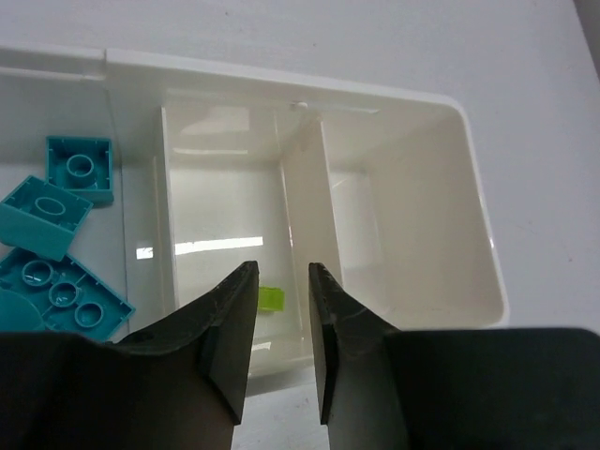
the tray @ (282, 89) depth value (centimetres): 18.2
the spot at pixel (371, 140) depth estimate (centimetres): 25.5
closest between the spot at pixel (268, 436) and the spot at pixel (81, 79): spot at pixel (81, 79)
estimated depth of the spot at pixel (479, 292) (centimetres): 21.7
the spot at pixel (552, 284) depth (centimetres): 36.7
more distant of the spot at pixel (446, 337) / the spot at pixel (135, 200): spot at pixel (135, 200)
